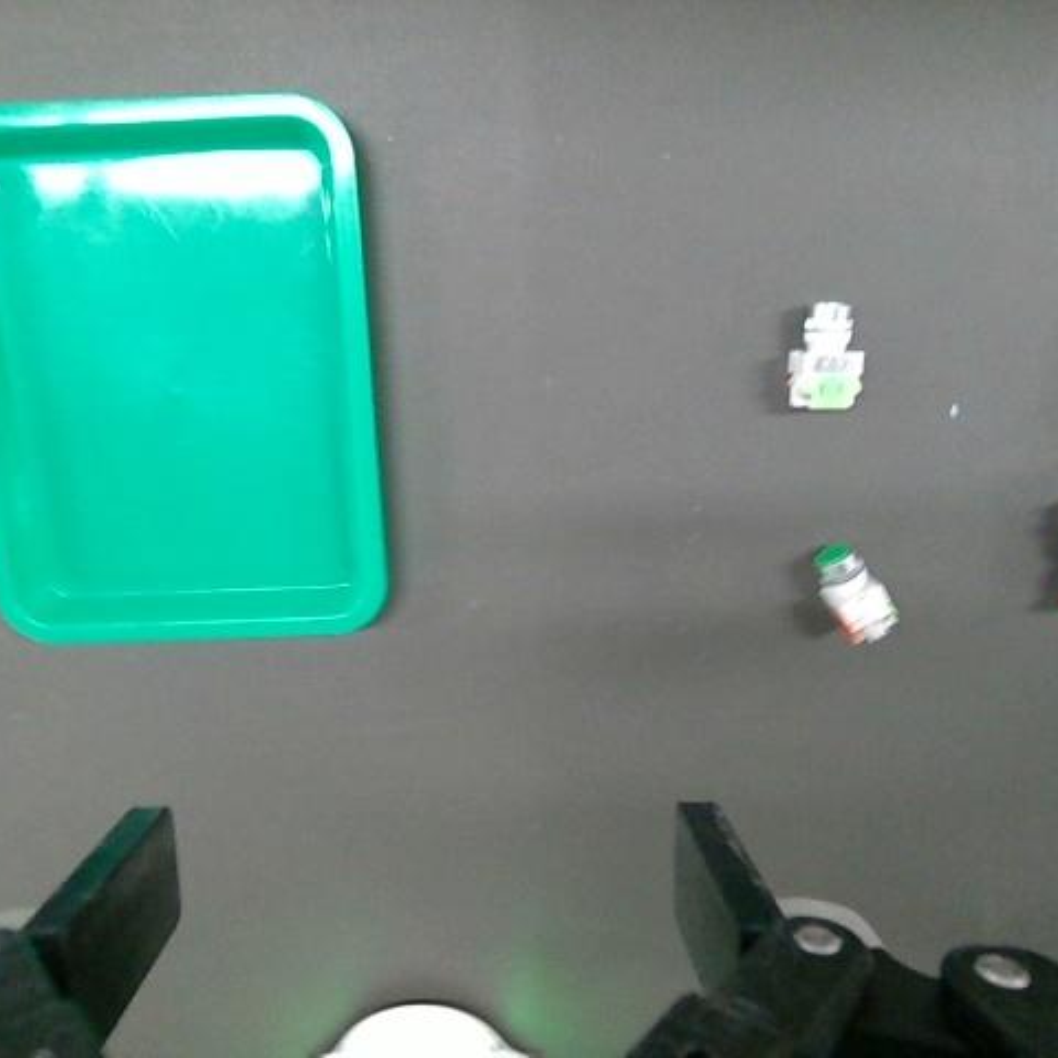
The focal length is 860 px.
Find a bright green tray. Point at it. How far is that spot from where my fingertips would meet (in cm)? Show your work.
Where the fingertips would meet: pixel (429, 861), depth ≈ 16.4 cm
Bright green tray: pixel (146, 263), depth ≈ 53.3 cm
Forward = object depth - fingertip depth = 53.3 - 16.4 = 36.9 cm
Right of the fingertips ≈ -20.0 cm
Down from the fingertips ≈ -23.5 cm
Distance = sqrt(forward^2 + right^2 + down^2) = sqrt(36.9^2 + (-20.0)^2 + (-23.5)^2) = 48.1 cm
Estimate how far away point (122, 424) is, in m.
0.561
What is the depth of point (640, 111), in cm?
50.8
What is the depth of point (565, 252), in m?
0.531
